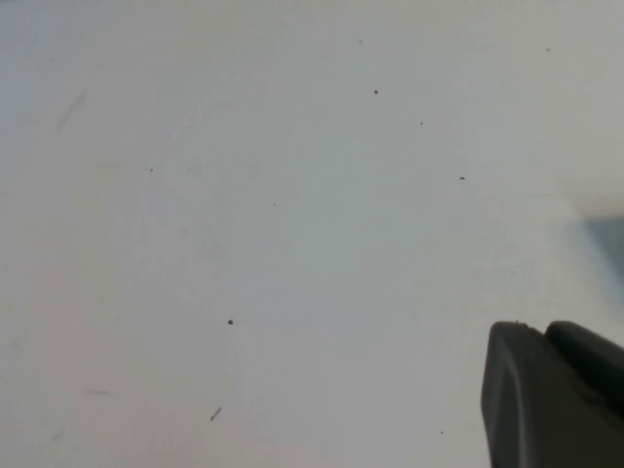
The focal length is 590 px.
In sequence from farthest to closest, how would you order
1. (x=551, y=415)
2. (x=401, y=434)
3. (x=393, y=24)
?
(x=393, y=24)
(x=401, y=434)
(x=551, y=415)

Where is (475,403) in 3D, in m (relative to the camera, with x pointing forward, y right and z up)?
(0.281, 0.079, -0.077)

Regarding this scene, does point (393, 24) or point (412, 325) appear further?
point (393, 24)

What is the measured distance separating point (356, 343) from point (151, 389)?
0.367ft

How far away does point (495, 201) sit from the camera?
1.262 feet

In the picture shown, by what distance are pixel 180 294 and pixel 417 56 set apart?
1.084 ft

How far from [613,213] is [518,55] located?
0.218 m

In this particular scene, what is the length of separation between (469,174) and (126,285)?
242 mm

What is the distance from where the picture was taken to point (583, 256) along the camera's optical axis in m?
0.339

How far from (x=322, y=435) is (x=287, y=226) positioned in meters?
0.157

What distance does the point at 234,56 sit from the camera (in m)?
0.613

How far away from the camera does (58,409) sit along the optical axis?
12.39 inches

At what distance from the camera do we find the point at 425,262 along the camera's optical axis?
0.353 m

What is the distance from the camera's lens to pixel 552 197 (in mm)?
379

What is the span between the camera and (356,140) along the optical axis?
461 mm

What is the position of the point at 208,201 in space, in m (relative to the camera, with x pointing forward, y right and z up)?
(0.432, -0.073, 0.030)

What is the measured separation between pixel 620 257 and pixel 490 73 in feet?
0.759

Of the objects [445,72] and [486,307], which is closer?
[486,307]

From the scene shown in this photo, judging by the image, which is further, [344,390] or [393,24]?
[393,24]

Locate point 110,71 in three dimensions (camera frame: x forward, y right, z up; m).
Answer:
(0.629, -0.209, 0.181)

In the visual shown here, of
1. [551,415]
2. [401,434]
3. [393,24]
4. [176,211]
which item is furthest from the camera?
[393,24]

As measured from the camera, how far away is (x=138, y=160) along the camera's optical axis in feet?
1.602

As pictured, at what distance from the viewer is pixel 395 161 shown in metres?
0.434
